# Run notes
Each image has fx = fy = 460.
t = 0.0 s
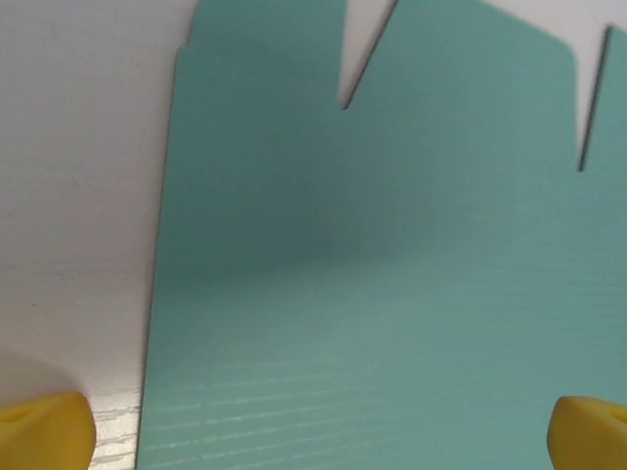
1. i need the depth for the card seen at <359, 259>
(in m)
0.125 m
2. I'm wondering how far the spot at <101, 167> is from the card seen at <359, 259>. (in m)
0.067 m
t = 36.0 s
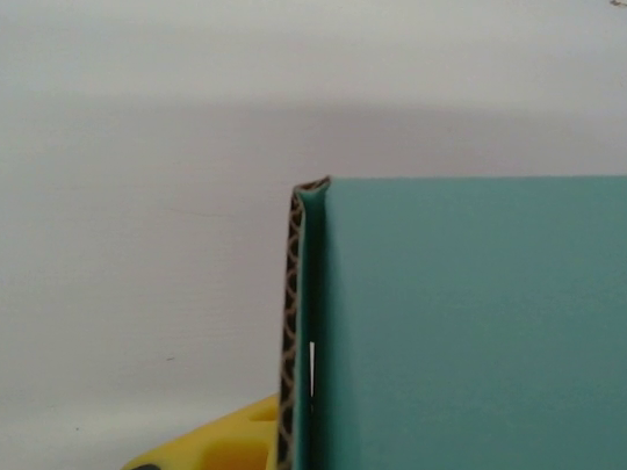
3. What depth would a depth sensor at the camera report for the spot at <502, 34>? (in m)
0.353 m
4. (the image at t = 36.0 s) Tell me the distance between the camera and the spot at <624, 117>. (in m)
0.343 m
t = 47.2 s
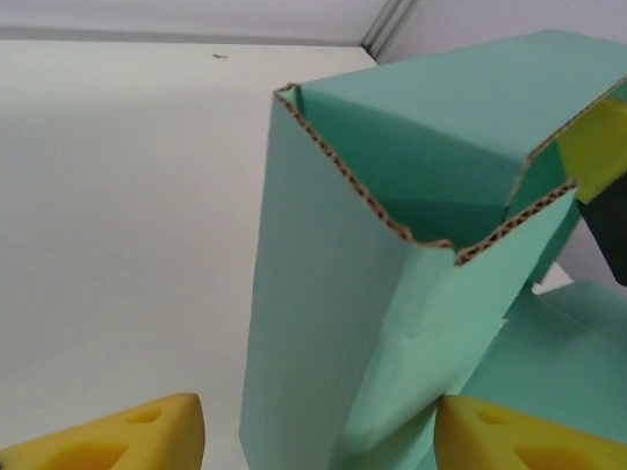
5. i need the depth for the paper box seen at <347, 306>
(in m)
0.064 m
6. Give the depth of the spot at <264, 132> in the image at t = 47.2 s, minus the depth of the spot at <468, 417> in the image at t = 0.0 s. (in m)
0.333 m
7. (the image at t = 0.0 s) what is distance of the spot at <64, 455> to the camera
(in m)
0.084 m
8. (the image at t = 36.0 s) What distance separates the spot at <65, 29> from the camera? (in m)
0.262 m
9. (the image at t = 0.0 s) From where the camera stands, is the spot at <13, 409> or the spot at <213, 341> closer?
The spot at <13, 409>
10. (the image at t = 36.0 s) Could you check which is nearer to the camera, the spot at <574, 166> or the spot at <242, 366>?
The spot at <242, 366>
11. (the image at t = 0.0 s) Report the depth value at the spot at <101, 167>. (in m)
0.091 m
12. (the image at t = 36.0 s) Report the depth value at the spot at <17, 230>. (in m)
0.208 m
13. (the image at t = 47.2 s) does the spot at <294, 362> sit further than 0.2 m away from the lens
No
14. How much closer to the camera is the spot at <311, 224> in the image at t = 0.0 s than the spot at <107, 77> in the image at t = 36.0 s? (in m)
0.140 m
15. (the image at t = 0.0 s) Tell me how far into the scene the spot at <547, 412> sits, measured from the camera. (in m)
0.182 m
